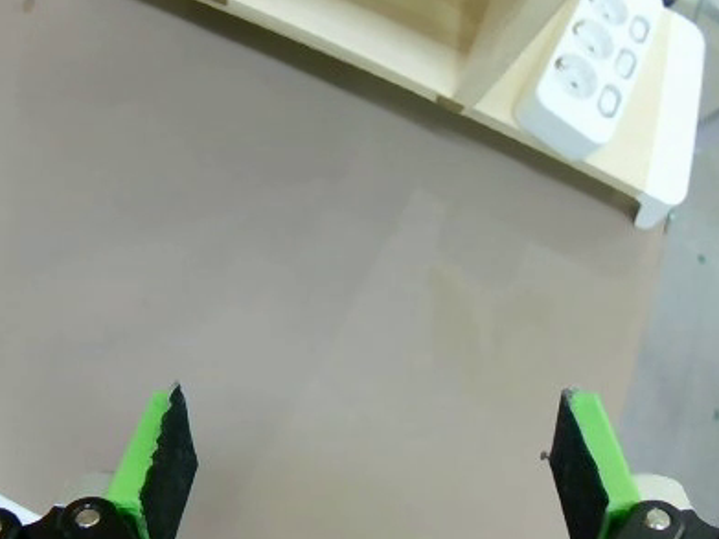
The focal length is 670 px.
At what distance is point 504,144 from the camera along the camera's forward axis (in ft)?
1.80

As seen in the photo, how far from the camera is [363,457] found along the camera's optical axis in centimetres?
47.7

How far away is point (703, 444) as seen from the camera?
1.53 m

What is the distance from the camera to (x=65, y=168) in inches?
18.45

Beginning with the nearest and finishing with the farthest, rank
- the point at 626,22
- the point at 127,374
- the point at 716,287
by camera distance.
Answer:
1. the point at 127,374
2. the point at 626,22
3. the point at 716,287

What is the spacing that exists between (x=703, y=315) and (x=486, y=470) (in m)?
1.37

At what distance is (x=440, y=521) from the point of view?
0.48 meters

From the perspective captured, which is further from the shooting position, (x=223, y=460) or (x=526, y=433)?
(x=526, y=433)

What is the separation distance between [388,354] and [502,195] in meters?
0.16

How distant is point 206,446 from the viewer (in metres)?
0.46

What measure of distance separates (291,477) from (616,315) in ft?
0.98

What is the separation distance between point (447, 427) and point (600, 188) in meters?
0.25

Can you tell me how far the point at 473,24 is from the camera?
0.48 metres

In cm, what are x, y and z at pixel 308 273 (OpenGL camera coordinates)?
(-3.8, -0.3, -49.4)

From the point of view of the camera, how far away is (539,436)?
0.51 metres

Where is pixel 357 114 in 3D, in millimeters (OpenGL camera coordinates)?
(-1, 124, -525)

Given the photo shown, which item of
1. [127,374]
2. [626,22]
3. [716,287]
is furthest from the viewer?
[716,287]

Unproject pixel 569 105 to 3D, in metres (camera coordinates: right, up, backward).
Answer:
(0.153, 0.117, -0.458)

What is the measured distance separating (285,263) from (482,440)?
202 mm

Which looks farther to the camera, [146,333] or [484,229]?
[484,229]

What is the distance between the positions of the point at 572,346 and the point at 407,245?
0.16 metres

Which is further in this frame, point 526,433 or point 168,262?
point 526,433

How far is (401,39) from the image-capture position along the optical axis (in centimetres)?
46.7
